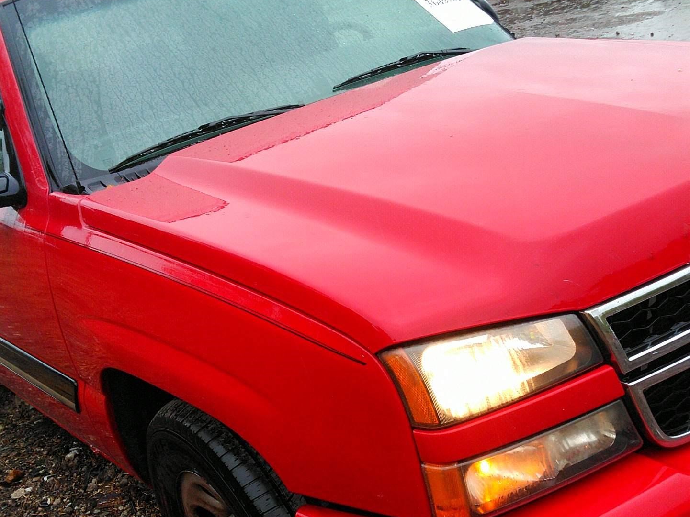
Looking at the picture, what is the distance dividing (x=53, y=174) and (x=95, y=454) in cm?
179

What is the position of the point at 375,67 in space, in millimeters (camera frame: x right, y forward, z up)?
(100, 2855, 612)

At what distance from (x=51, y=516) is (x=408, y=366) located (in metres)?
2.46

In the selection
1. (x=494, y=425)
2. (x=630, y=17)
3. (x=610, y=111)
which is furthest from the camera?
(x=630, y=17)

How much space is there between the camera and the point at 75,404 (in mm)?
2659

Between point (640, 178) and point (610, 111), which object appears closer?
point (640, 178)

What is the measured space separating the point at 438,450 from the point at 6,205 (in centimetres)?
159

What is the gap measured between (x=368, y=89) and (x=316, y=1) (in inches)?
19.5

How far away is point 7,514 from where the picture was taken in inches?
139

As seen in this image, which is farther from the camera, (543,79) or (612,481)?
(543,79)

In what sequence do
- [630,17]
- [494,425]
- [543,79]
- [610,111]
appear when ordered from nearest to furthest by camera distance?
[494,425] → [610,111] → [543,79] → [630,17]

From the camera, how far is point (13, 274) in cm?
270

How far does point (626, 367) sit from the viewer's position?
1543mm

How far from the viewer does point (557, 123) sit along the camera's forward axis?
2036mm

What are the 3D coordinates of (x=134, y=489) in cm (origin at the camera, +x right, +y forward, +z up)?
(-83, 350, -91)

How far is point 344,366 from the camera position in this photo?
1.55m

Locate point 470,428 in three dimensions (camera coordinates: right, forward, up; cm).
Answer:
(21, 147, -29)

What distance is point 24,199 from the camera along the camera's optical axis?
8.24ft

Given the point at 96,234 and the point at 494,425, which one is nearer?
the point at 494,425

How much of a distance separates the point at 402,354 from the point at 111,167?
4.08ft

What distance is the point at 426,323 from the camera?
1495mm

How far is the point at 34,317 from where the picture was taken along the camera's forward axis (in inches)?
106

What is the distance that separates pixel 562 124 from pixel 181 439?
1144 mm
